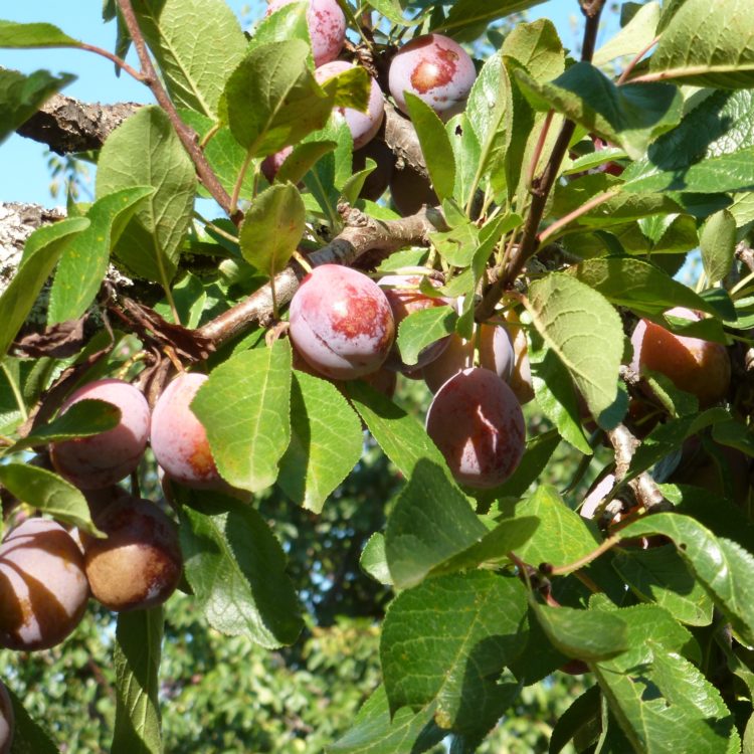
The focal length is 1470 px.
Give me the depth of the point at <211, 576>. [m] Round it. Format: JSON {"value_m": 0.54}
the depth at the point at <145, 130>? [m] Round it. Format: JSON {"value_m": 0.51}
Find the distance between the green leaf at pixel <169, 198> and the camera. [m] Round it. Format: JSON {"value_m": 0.54}
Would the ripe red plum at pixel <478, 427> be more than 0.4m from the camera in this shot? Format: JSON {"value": true}
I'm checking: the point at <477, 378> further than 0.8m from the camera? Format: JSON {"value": false}
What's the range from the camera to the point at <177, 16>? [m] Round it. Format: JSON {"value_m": 0.58}
